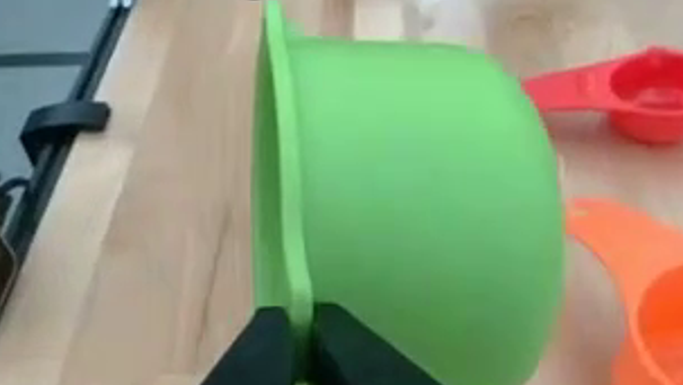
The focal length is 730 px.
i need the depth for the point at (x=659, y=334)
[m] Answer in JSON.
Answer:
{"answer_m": 0.336}
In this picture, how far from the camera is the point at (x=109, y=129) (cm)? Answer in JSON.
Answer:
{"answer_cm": 47.3}
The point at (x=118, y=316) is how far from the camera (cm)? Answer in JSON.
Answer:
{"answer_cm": 36.1}
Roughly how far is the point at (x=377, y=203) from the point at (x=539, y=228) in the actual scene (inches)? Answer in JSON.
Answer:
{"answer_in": 1.2}
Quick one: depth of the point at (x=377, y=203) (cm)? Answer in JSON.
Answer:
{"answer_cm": 12.3}
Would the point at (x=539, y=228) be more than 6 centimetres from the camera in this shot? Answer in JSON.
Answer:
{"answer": true}
